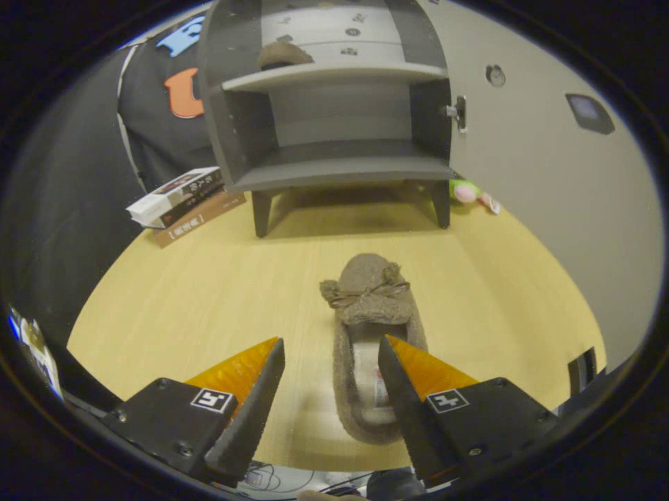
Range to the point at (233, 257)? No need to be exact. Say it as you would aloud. Fifteen inches.
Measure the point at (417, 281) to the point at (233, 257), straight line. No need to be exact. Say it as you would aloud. Twelve inches.
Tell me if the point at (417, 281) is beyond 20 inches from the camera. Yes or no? No.
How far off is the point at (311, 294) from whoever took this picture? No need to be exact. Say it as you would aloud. Twelve inches.
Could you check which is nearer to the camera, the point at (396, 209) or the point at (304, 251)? The point at (304, 251).
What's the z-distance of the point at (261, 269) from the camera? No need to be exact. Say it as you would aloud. Fourteen inches.
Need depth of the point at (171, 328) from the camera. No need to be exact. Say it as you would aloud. Ten inches.
